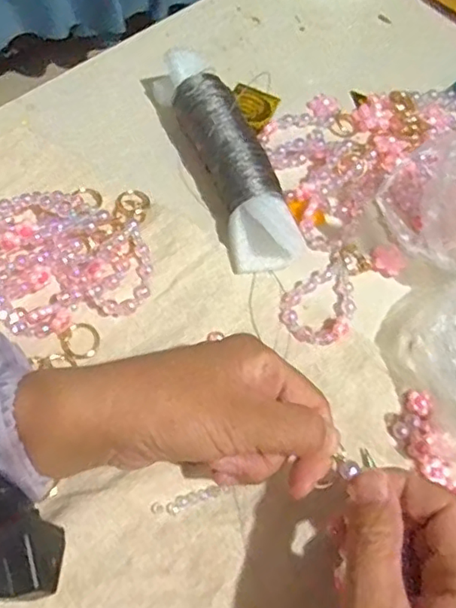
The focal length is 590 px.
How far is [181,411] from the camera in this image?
265 millimetres

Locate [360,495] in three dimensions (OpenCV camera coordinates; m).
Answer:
(0.059, 0.085, 0.280)

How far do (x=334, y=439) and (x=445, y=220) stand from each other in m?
0.167

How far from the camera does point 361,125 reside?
1.558 ft

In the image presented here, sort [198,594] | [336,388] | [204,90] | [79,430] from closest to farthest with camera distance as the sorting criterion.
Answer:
[79,430], [198,594], [336,388], [204,90]

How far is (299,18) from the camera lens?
0.529m

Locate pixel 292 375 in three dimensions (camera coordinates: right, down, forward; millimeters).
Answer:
(31, 35, 301)

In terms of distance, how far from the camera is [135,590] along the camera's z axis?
314 millimetres

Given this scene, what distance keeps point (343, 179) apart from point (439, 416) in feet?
0.584

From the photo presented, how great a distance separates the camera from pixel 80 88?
45.4cm

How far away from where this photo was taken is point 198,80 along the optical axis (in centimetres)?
42.3

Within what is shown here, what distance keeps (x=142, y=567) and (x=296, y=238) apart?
0.212 m

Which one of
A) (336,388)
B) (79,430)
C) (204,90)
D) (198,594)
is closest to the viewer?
(79,430)

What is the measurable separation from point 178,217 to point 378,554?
9.53 inches

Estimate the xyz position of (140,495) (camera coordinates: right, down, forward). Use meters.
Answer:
(-0.048, 0.103, 0.328)

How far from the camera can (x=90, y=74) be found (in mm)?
464

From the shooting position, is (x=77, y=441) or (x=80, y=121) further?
(x=80, y=121)

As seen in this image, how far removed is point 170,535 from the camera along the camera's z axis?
32.7 centimetres

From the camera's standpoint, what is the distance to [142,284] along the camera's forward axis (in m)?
0.383

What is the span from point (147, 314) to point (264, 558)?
15.4cm

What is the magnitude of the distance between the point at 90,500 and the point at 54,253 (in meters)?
0.148

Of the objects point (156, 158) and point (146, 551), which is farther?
point (156, 158)

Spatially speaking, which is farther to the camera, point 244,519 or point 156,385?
point 244,519
